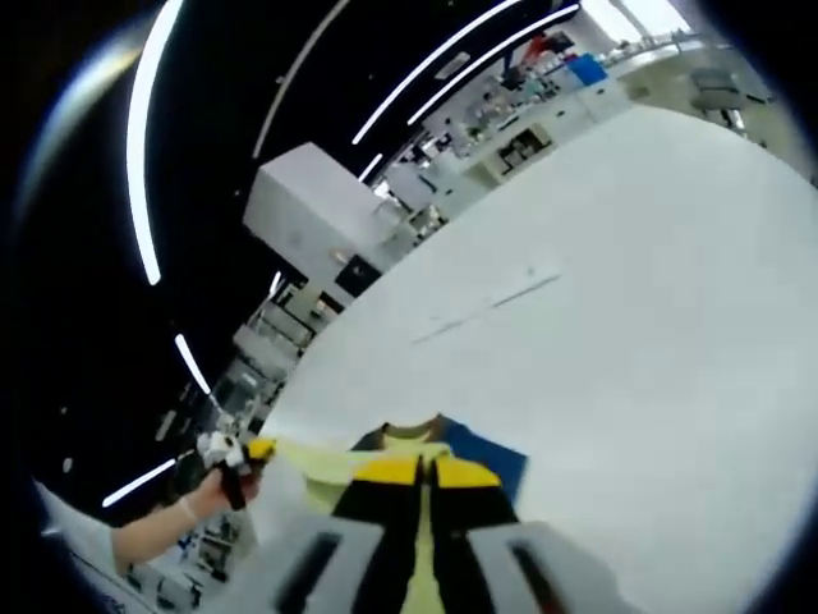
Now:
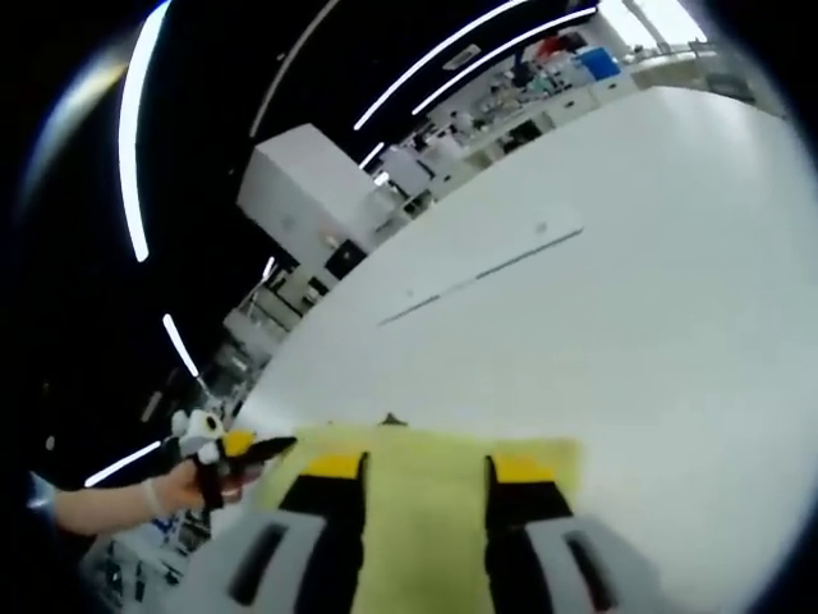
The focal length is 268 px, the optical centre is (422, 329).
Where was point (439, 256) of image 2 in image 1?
[454, 287]
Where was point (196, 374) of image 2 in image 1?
[208, 391]
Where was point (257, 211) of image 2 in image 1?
[263, 229]
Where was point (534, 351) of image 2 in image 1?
[525, 364]
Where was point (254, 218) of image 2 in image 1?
[261, 236]
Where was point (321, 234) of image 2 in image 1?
[329, 251]
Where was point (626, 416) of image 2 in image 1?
[573, 399]
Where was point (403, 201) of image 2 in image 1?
[407, 215]
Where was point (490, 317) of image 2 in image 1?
[498, 342]
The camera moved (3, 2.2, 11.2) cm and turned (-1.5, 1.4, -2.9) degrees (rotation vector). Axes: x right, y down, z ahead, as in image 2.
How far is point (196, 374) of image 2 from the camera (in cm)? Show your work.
Same point in image 1: (208, 391)
Lens distortion: too large to triangulate
Depth: about 426.6 cm
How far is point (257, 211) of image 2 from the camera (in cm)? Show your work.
Same point in image 1: (263, 229)
Lens distortion: too large to triangulate
Depth: about 266.9 cm
